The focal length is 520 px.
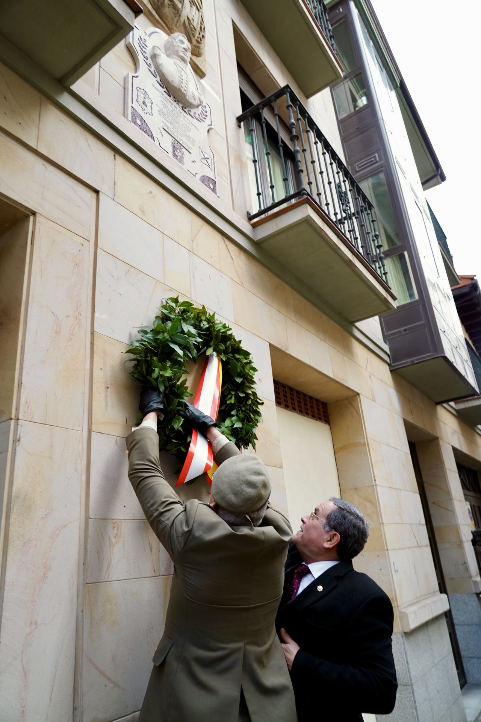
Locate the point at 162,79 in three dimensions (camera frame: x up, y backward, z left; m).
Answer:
(2.30, -4.26, 0.64)

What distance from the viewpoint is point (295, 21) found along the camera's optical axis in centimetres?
697

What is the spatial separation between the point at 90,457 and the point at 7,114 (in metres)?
1.85

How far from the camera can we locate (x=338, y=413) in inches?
258

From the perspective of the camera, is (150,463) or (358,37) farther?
(358,37)

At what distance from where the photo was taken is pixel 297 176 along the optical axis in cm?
548

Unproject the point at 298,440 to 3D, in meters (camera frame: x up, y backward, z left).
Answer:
(-0.87, -5.65, -0.63)

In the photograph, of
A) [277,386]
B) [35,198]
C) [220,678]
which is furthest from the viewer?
[277,386]

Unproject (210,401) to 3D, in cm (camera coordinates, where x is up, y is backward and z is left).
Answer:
(-26, -329, 19)

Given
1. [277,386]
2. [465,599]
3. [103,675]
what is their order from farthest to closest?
[465,599]
[277,386]
[103,675]

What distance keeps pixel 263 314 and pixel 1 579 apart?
3.19m

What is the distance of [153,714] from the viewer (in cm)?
198

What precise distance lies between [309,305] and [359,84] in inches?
244

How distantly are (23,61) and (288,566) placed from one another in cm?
320

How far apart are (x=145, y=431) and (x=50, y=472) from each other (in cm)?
47

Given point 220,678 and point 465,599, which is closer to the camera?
point 220,678

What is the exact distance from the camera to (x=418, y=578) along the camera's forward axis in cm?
660

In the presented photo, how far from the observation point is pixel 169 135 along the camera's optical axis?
13.6 feet

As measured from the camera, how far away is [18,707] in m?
2.01

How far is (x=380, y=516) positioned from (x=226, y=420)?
3447mm

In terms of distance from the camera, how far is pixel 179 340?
312 centimetres

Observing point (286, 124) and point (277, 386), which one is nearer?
point (277, 386)

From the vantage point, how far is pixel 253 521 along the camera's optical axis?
216cm
